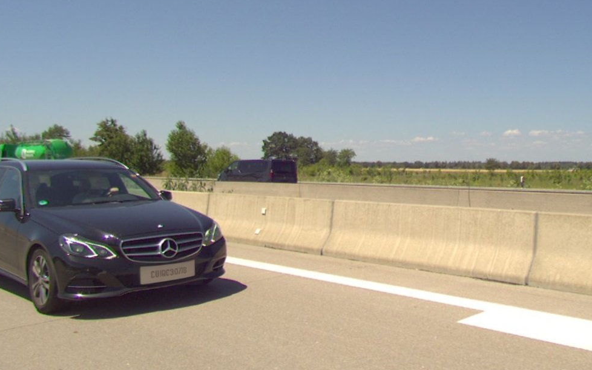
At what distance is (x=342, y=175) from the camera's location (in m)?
41.1

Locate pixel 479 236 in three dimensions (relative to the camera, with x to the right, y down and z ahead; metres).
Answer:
(2.30, 0.63, 7.34)

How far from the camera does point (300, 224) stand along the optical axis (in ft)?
32.6

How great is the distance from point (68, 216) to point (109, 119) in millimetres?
75413

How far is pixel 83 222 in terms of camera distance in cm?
930

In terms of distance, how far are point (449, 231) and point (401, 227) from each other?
83cm

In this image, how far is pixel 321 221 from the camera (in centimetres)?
956

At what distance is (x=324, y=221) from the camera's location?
953cm

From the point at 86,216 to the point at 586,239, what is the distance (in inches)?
274

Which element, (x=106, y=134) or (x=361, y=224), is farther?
(x=106, y=134)

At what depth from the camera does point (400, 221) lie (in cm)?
839

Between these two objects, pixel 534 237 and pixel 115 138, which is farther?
pixel 115 138

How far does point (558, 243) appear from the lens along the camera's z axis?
6.52m

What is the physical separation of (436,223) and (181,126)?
5324cm

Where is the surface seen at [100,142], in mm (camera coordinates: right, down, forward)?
(-24490, -5496, 82041)

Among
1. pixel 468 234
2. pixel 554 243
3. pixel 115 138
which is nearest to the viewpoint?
pixel 554 243

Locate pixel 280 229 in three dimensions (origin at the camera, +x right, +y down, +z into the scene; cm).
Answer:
(-22, 71, 1027)

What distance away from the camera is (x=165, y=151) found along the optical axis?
5898cm

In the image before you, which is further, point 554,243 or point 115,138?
point 115,138

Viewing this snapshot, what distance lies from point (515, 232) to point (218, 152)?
50.5 metres

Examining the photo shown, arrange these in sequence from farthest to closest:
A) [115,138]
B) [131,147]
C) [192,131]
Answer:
[115,138] > [131,147] > [192,131]

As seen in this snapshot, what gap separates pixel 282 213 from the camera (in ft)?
33.9

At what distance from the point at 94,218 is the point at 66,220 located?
19.2 inches
